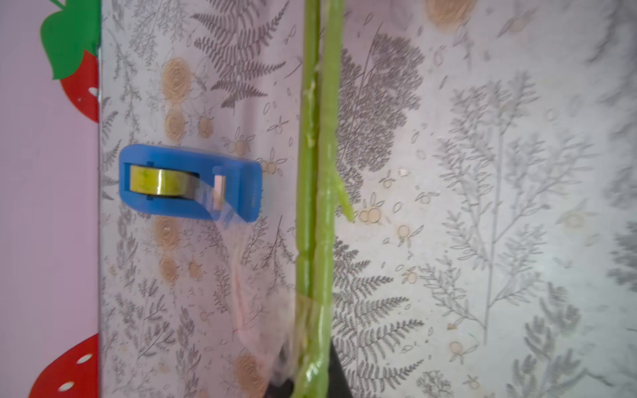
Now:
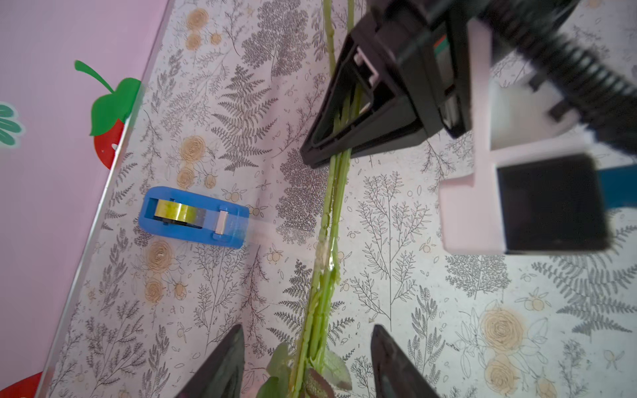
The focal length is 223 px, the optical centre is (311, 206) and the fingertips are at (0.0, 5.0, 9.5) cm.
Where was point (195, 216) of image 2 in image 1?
[184, 185]
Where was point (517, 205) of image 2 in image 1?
out of view
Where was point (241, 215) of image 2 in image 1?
[248, 177]
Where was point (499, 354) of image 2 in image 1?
out of view
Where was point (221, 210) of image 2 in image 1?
[215, 174]
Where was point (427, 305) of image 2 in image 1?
[559, 314]
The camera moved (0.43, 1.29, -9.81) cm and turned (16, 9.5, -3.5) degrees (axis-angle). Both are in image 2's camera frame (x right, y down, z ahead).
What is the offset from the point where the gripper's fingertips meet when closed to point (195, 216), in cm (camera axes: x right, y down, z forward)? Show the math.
Same point in image 1: (184, 185)
Lens distortion: small
Corrected for the turn = (184, 185) rotated by (-16, -9.5, 3.5) degrees = (128, 239)
Disparity in x = 128 − 195 = -67 px
Pixels from centre = 128 − 311 = -183 px
Depth = (focal length × move right − pixels from centre × move ahead) ÷ disparity = (223 × 0.43 − (-183) × (-9.81)) ÷ (-67) = (95.89 − 1795.23) ÷ (-67) = -1699.34 ÷ (-67) = 25.4 cm
Right of the camera = (x − centre x) × depth ÷ focal length = (195 − 311) × 25.4 ÷ 223 = -13.2 cm
Down from the camera = (y − centre y) × depth ÷ focal length = (216 − 206) × 25.4 ÷ 223 = 1.1 cm
From the fingertips = (right, down, depth) − fingertips = (-13.2, 1.1, 25.4) − (0.0, 5.0, 9.5) = (-13.2, -3.9, 15.9) cm
Between the fingers? no
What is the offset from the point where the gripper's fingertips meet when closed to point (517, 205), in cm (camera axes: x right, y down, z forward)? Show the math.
Same point in image 1: out of view, so can't triangulate
Estimated depth ≈ 8.2 cm
Right of the camera = (x − centre x) × depth ÷ focal length = (517 − 311) × 8.2 ÷ 223 = 7.6 cm
Down from the camera = (y − centre y) × depth ÷ focal length = (205 − 206) × 8.2 ÷ 223 = 0.0 cm
From the fingertips = (right, down, depth) − fingertips = (7.6, 0.0, 8.2) − (0.0, 5.0, 9.5) = (7.6, -5.0, -1.3) cm
Between the fingers? no
